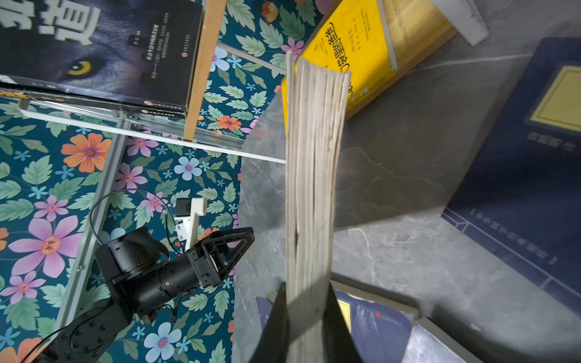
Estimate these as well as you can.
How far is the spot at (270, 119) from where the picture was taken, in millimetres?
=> 595 millimetres.
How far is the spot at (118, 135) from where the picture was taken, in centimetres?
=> It's about 64.7 centimetres away.
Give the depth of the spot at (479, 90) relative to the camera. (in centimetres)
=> Close to 17.7 centimetres.
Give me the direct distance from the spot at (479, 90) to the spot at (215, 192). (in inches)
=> Around 31.6 inches, point to point.
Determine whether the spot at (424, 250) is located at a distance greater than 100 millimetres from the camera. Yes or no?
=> Yes
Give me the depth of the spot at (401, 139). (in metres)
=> Depth: 0.234 metres.
